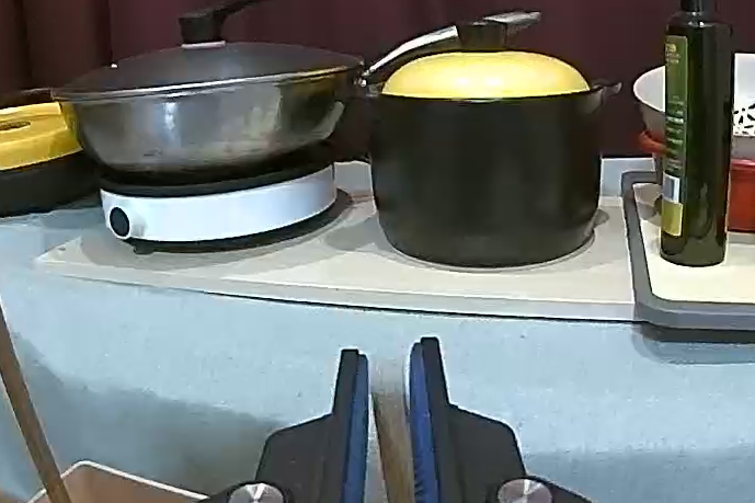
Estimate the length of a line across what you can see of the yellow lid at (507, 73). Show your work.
True size ≈ 16.7 cm
Opposite edges: (388, 79), (578, 71)
Size in the image = √((578 - 388)² + (79 - 71)²) = 190 px
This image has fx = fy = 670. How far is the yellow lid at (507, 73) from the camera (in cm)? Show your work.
Depth = focal length · true size / size in the image = 670 · 16.7 / 190 = 58.9 cm
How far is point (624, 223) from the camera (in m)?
0.653
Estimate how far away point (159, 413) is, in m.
0.498
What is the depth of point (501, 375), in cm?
45.9
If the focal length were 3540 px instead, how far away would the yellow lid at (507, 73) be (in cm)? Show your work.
Depth = focal length · true size / size in the image = 3540 · 16.7 / 190 = 311.1 cm
